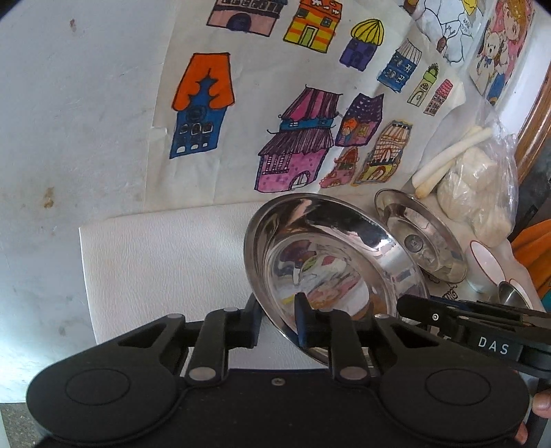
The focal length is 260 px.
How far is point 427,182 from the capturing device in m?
0.38

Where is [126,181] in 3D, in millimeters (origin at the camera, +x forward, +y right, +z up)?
(163, -112, 41)

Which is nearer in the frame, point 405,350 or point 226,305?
point 405,350

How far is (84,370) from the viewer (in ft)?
0.16

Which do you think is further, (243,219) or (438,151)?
(438,151)

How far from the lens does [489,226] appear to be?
370mm

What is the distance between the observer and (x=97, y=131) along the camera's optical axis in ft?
0.41

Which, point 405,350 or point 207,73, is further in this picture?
point 207,73

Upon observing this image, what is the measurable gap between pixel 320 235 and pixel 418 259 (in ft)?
0.47

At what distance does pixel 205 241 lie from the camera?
0.19 m

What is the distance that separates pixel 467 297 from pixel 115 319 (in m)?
0.37

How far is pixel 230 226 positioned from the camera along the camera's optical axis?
210mm

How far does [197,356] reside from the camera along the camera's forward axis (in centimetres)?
6.6

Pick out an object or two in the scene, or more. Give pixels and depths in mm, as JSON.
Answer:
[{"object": "steel bowl", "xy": [330, 265], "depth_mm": 209}, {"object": "table", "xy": [155, 269], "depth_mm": 160}]

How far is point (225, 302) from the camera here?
16.5 cm

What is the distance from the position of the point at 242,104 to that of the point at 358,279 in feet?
0.54

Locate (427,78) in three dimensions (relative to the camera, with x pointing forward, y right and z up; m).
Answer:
(0.222, 0.176, 0.187)

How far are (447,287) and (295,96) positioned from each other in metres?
0.27
